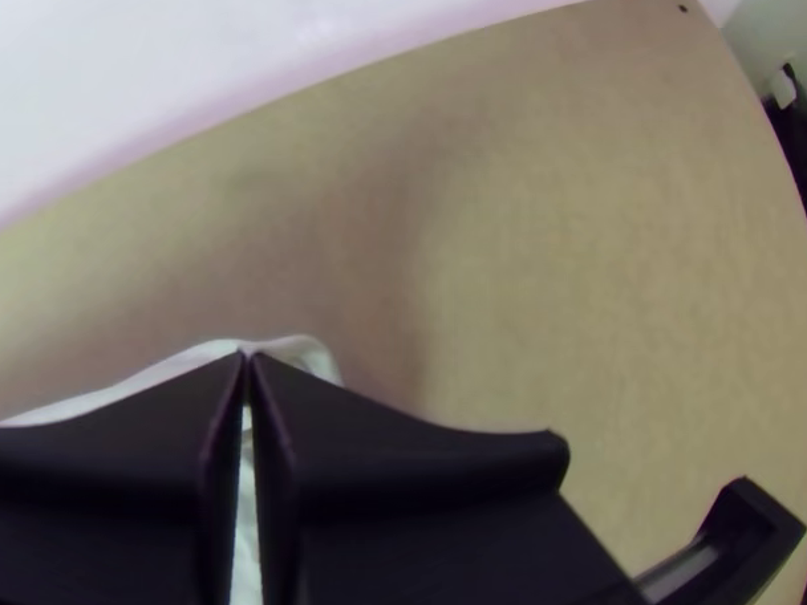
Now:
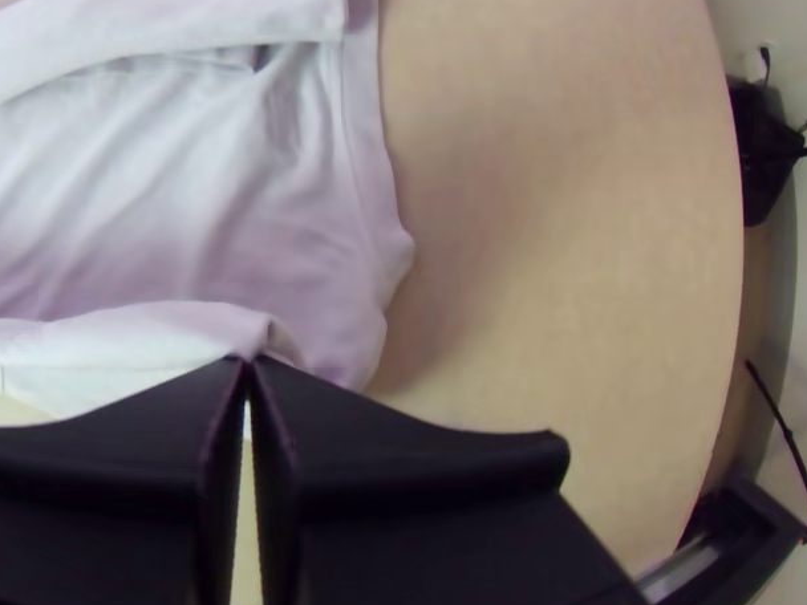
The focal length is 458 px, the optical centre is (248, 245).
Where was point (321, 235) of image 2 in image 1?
out of view
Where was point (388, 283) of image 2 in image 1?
out of view
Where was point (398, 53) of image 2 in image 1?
hidden
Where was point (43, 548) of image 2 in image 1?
on the gripper
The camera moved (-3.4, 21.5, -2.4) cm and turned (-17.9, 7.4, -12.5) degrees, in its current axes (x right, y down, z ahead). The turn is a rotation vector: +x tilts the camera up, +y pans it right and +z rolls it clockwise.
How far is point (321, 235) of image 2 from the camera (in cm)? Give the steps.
Match in image 1: out of view, so can't triangulate
Depth: about 22.0 cm
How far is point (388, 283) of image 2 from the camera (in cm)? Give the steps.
Match in image 1: out of view, so can't triangulate
Depth: about 22.0 cm
